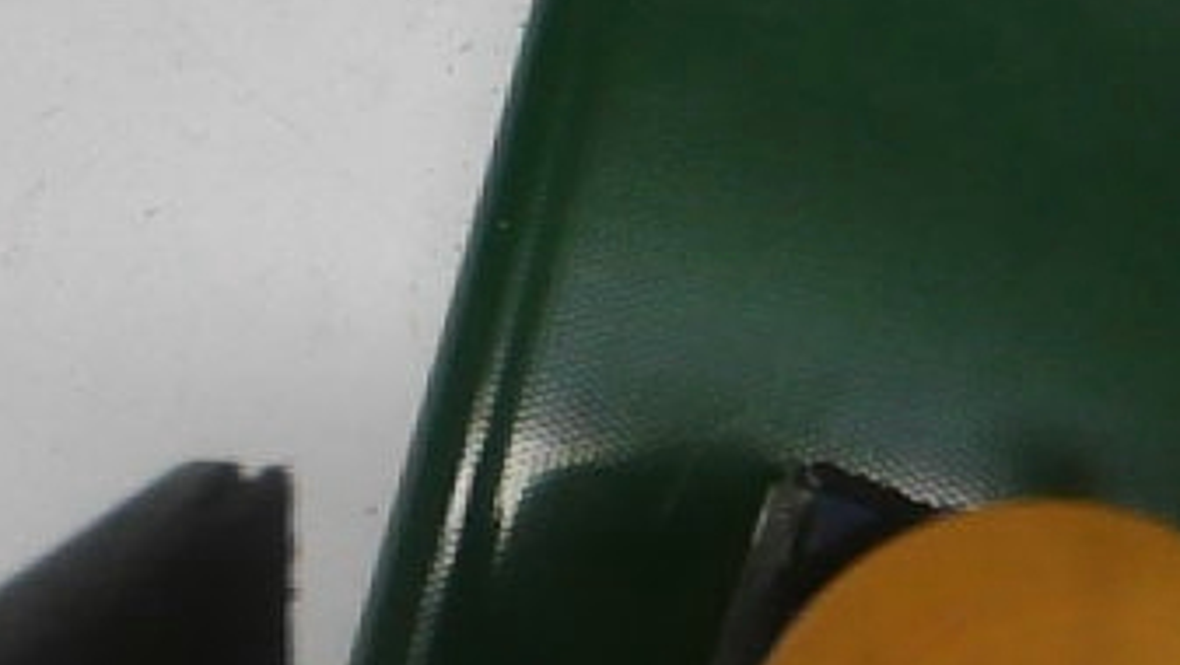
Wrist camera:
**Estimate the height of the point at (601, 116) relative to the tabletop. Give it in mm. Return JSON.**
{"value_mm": 67}

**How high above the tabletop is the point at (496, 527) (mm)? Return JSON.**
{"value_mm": 65}

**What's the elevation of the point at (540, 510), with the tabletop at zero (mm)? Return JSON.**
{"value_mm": 66}

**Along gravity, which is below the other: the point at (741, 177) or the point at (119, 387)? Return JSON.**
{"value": "point at (119, 387)"}

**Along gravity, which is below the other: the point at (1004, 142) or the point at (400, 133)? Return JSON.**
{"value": "point at (400, 133)"}

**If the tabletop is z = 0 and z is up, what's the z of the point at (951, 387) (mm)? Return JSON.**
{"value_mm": 67}

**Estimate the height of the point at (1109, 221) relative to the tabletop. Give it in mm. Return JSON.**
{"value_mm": 67}

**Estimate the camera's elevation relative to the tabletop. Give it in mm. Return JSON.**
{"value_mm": 240}

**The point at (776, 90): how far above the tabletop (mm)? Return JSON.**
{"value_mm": 67}

